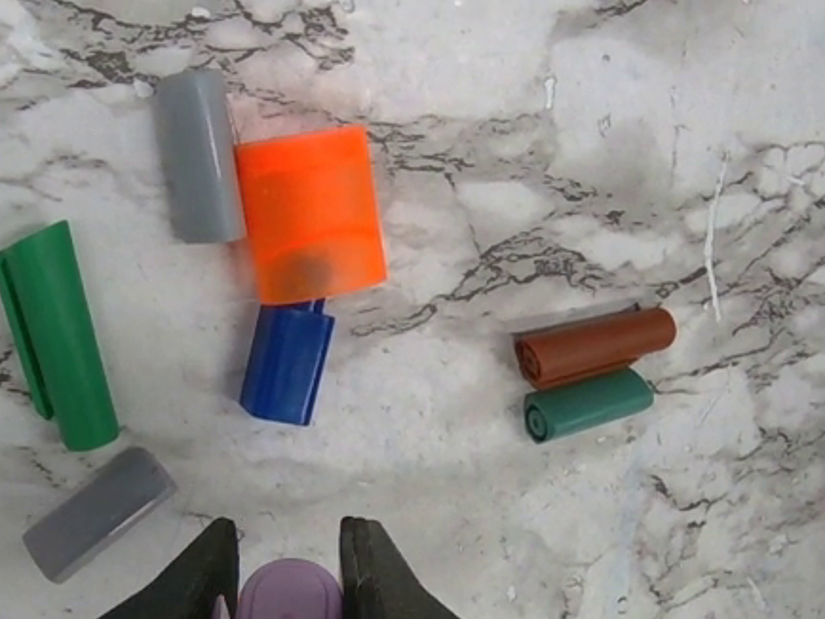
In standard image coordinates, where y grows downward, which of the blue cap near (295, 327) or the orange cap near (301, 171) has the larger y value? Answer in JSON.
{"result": "the blue cap"}
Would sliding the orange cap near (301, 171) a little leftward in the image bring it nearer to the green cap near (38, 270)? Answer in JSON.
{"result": "yes"}
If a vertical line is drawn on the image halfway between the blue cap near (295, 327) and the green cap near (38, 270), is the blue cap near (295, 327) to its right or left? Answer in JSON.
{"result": "right"}
